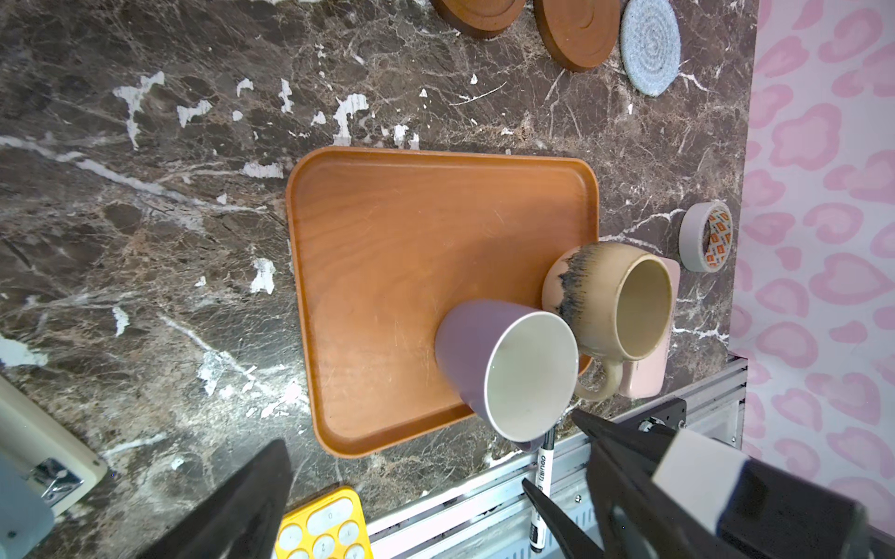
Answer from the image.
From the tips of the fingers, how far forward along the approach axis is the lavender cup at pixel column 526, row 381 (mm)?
Only counting the approach direction, the lavender cup at pixel column 526, row 381 is forward of the fingertip plane by 134 mm.
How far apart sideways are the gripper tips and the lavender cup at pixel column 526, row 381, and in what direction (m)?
The arm's lateral step to align the jaws with the lavender cup at pixel column 526, row 381 is 0.077 m right.
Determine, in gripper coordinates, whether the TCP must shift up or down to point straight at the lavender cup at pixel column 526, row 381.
For pointing at the lavender cup at pixel column 526, row 381, the required vertical shift in gripper coordinates is down.
